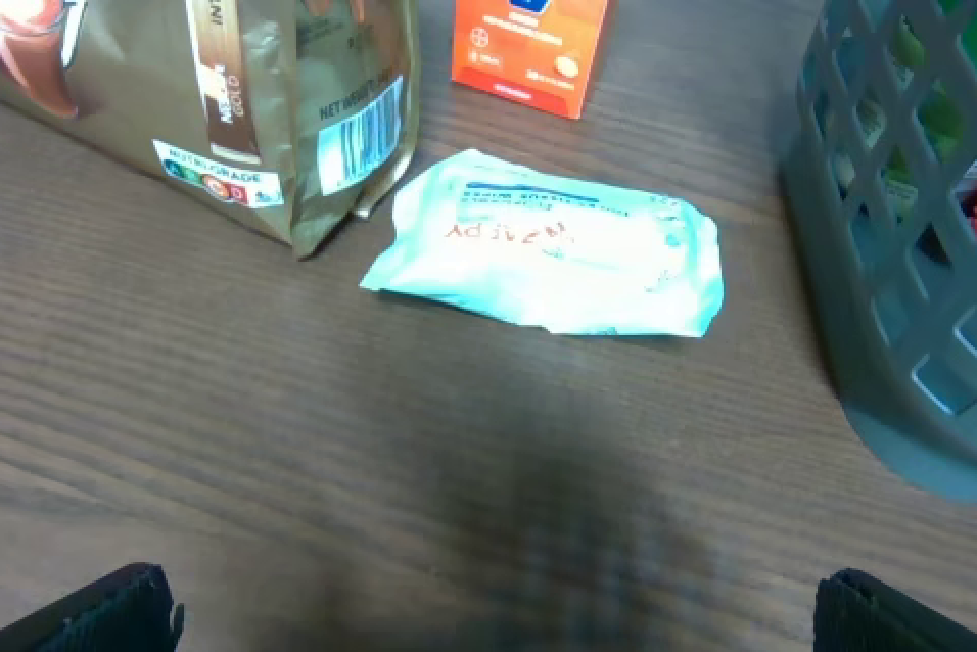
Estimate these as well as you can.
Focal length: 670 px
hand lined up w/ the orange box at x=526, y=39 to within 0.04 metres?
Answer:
no
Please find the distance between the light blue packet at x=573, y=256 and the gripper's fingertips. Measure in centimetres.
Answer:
~16.0 centimetres
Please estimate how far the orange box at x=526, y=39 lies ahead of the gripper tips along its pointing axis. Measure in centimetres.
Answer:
~26.6 centimetres
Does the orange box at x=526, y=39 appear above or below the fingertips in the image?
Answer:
above
